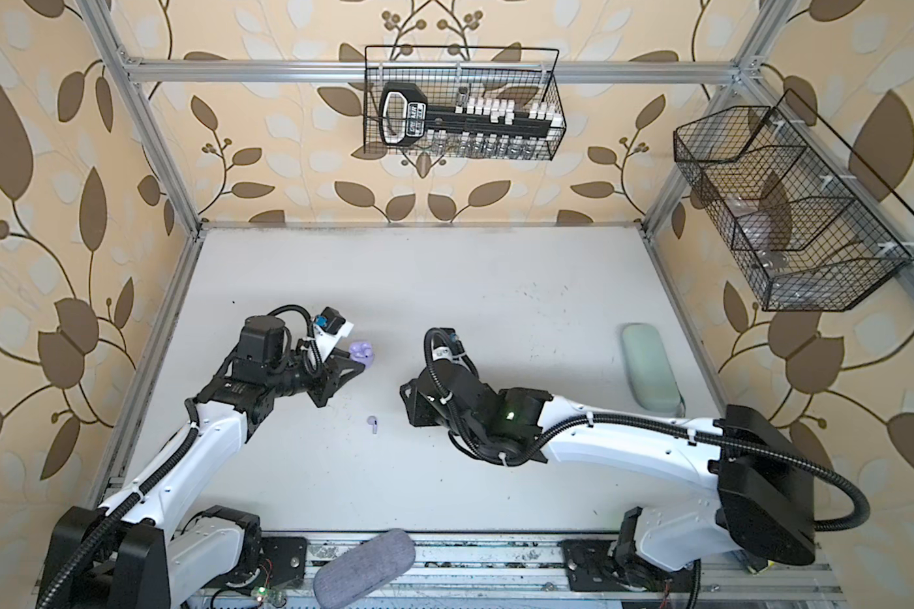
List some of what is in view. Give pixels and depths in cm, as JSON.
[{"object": "purple round charging case", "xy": [361, 351], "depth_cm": 82.0}, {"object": "grey felt glasses case", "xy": [386, 557], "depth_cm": 72.9}, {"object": "black socket holder rail", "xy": [496, 128], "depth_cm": 84.0}]
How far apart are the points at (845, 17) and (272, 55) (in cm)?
94.4
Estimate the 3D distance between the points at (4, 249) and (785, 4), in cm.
130.1
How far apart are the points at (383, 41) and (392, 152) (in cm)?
27.2
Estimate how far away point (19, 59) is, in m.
0.696
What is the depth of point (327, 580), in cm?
70.7
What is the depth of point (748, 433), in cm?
44.2
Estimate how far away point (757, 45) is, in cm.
87.5
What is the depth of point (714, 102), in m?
0.980
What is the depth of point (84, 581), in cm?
43.5
